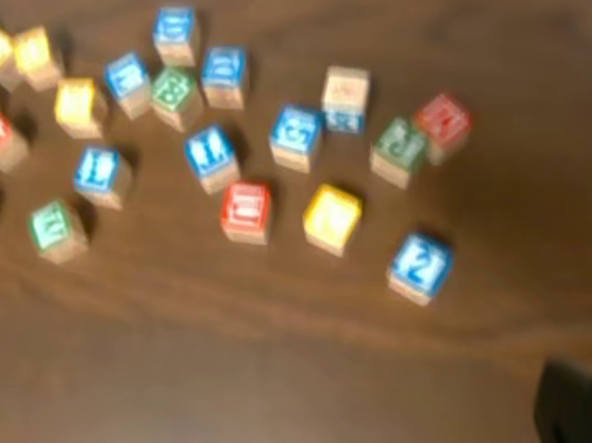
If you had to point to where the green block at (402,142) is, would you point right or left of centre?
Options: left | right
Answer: right
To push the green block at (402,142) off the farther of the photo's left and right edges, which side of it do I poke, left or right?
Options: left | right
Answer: right
